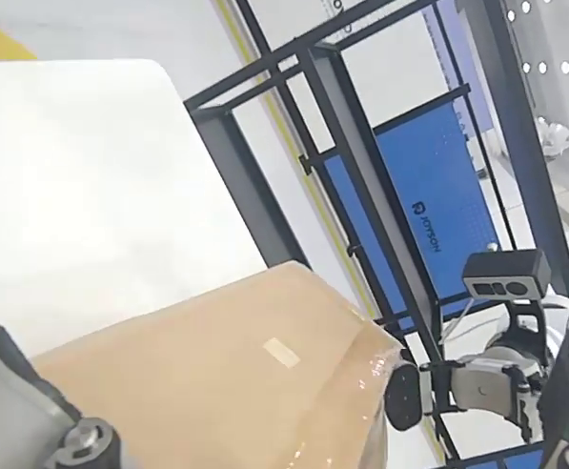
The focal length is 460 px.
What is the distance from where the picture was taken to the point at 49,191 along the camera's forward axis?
0.417 meters

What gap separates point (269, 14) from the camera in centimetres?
291.2

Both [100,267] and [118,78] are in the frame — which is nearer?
[100,267]

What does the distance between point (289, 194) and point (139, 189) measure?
2.271 m

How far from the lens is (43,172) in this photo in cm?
42.0

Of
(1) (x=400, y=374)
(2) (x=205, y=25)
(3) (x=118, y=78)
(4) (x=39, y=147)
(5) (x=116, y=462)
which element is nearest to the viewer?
(5) (x=116, y=462)

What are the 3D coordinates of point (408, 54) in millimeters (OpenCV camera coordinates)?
(726, -1047, 2769)

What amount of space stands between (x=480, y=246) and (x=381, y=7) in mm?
2430

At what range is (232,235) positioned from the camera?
2.214 feet

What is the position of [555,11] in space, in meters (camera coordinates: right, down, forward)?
(2.933, -2.447, 4.946)

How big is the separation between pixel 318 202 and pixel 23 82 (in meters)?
2.764

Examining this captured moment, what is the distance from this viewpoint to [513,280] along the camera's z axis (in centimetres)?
34.9

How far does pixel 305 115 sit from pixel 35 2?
1.769 m

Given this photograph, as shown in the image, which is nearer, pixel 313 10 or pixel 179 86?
pixel 179 86

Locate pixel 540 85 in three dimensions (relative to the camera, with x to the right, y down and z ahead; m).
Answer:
(3.020, -1.790, 5.324)

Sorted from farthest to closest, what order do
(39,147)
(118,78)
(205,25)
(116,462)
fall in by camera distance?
(205,25), (118,78), (39,147), (116,462)

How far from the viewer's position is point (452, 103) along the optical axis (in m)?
2.777

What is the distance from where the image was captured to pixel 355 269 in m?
3.261

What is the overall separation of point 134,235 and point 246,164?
34.52 inches

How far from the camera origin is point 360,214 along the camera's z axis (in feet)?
10.133

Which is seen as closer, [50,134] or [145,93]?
[50,134]

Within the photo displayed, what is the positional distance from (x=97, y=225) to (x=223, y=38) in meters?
2.435

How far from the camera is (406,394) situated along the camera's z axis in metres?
0.372
